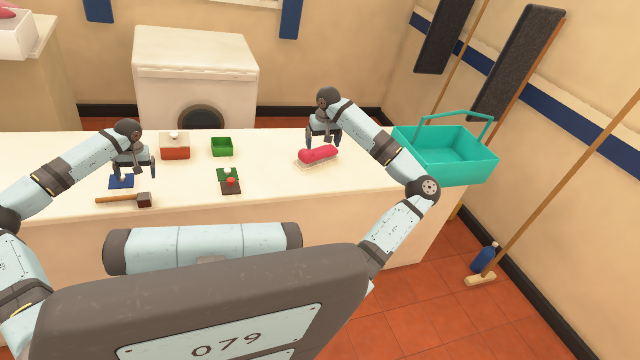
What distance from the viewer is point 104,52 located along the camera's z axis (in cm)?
295.4

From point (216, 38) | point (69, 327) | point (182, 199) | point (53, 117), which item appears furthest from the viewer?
point (216, 38)

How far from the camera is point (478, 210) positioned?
3055 millimetres

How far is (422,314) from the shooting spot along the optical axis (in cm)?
233.5

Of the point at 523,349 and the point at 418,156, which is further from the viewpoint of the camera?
the point at 523,349

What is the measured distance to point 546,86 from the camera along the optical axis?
2403 mm

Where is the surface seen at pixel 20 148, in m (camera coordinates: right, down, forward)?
(-1.305, -0.137, 1.493)

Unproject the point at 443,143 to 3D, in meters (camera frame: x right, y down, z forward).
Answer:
(0.795, -0.235, 2.205)

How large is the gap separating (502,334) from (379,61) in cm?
295.1

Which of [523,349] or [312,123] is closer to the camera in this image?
[312,123]

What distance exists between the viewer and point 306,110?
157.47 inches

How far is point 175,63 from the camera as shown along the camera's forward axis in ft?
7.700

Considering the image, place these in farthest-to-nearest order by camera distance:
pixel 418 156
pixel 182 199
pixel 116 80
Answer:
pixel 116 80
pixel 418 156
pixel 182 199

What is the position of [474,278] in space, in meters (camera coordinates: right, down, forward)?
(1.170, 0.746, 2.595)

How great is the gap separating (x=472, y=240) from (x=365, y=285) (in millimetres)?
2848

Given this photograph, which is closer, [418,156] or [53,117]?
[418,156]

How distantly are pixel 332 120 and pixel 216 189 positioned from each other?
0.740 metres

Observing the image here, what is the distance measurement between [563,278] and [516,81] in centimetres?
144.2

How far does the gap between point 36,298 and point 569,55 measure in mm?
2929

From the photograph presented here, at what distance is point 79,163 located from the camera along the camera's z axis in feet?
3.090

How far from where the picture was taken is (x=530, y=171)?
8.459 feet

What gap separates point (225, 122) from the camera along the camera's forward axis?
2.761 metres

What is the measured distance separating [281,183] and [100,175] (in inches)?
30.68
